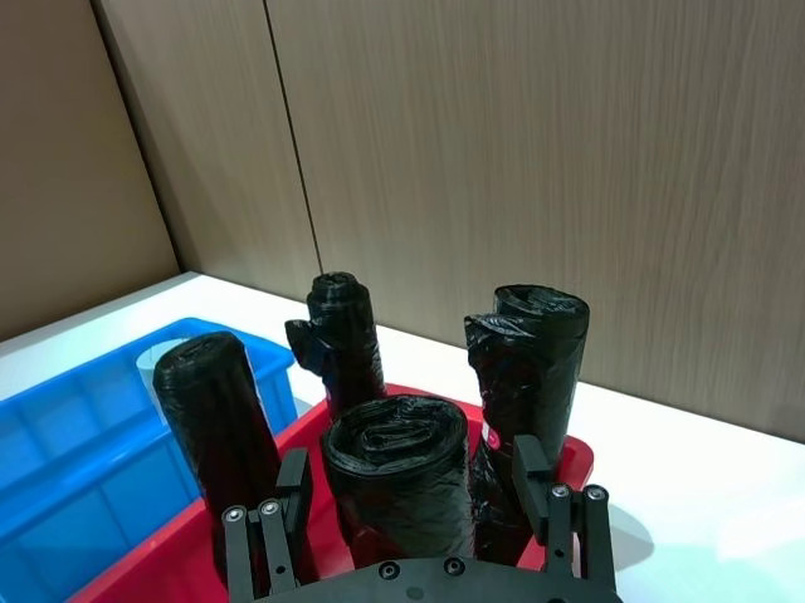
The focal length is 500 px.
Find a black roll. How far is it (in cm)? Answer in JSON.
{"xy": [333, 344], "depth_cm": 29.4}
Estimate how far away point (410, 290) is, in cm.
55.6
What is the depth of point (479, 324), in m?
0.24
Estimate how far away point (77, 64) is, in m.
0.75
